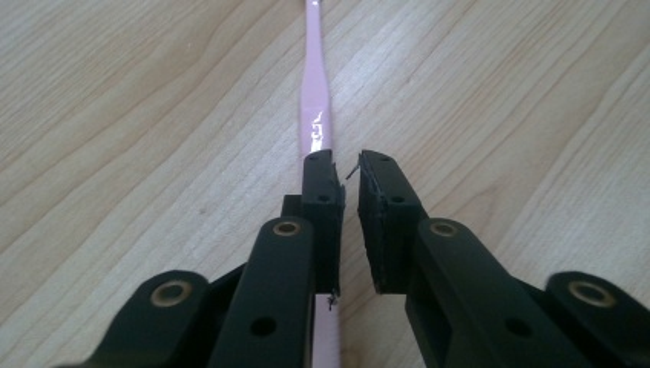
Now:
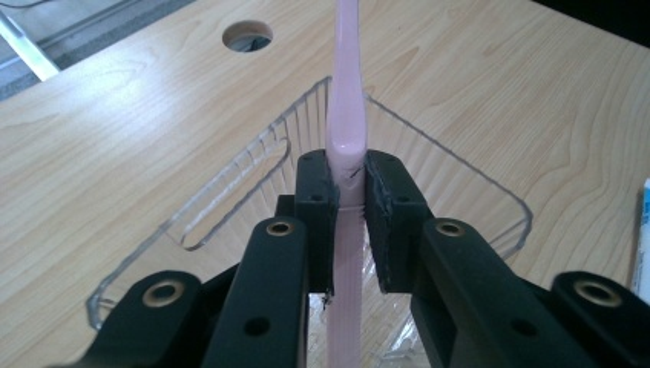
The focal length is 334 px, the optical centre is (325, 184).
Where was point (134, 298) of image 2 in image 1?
on the gripper
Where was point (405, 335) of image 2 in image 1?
out of view
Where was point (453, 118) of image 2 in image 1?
out of view
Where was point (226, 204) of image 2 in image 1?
out of view
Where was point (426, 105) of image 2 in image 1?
out of view
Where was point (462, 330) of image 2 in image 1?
on the gripper
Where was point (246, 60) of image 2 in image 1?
out of view
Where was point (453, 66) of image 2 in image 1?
out of view
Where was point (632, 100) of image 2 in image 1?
out of view
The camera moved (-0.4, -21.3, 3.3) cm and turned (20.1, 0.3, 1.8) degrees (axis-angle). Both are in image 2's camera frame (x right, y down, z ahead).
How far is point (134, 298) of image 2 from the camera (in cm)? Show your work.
Match in image 1: it moves with the camera, so can't triangulate
Depth by eye ≈ 5.9 cm
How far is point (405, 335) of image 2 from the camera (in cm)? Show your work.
Match in image 1: out of view, so can't triangulate
Depth by eye ≈ 18.9 cm
